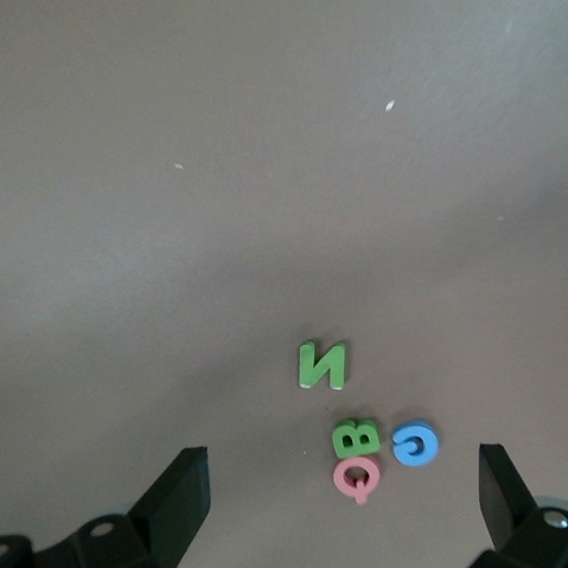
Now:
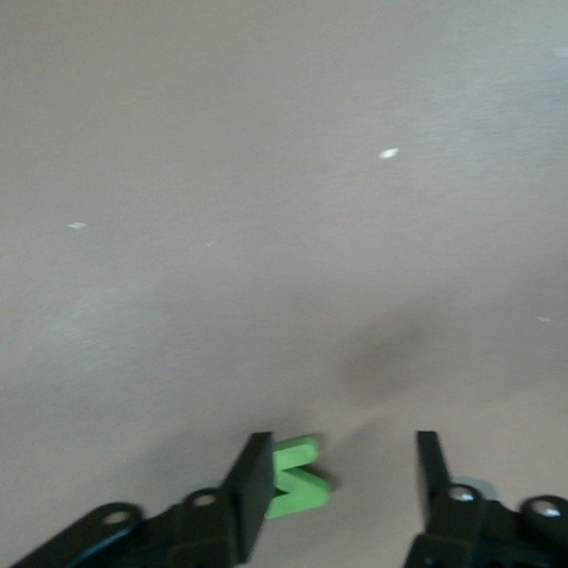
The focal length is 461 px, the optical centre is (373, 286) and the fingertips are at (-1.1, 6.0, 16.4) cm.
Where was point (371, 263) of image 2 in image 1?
[379, 184]
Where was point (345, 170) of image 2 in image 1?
[360, 118]
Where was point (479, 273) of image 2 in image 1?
[453, 188]
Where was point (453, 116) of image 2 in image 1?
[434, 77]
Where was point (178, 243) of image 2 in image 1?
[247, 176]
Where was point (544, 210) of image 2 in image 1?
[498, 142]
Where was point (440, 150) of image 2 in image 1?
[425, 101]
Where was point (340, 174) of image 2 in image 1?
[357, 122]
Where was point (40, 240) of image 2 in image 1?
[153, 177]
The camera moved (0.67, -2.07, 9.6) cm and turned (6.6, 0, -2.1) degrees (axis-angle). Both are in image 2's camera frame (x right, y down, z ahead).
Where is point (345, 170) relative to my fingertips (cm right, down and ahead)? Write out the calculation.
In image 1: (360, 118)
Lens distortion: small
Without the rotation = (360, 118) rotated by (-6.6, 0, 2.1) degrees = (365, 176)
Parallax in x = 365 - 345 = 20 px
Pixels from centre = 365 - 373 = -8 px
Depth = (focal length · move right - pixels from centre · move ahead) / parallax = (461 · 0.67 - (-8) · 9.6) / 20 = (308.87 - (-76.8)) / 20 = 385.67 / 20 = 19.3 cm
Right of the camera = (x - centre x) · depth / focal length = (345 - 373) · 19.3 / 461 = -1.2 cm
Down from the camera = (y - centre y) · depth / focal length = (170 - 286) · 19.3 / 461 = -4.9 cm
From the fingertips = (right, down, depth) - fingertips = (-1.2, -4.9, 19.3) - (-1.1, 6.0, 16.4) = (-0.1, -10.9, 2.9) cm
Is that point where the fingertips would close? no
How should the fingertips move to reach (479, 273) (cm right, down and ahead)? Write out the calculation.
In image 1: (453, 188)
Lens distortion: small
Without the rotation = (453, 188) rotated by (-6.6, 0, 2.1) degrees = (454, 245)
Parallax in y = 245 - 273 = -28 px
Pixels from centre = 245 - 286 = -41 px
Depth = (focal length · move down - pixels from centre · move ahead) / parallax = (461 · (-2.07) - (-41) · 9.6) / (-28) = (-954.27 - (-393.6)) / (-28) = -560.67 / (-28) = 20.0 cm
Right of the camera = (x - centre x) · depth / focal length = (479 - 373) · 20.0 / 461 = 4.6 cm
Down from the camera = (y - centre y) · depth / focal length = (273 - 286) · 20.0 / 461 = -0.6 cm
From the fingertips = (right, down, depth) - fingertips = (4.6, -0.6, 20.0) - (-1.1, 6.0, 16.4) = (5.7, -6.6, 3.6) cm
Is that point where the fingertips would close? no
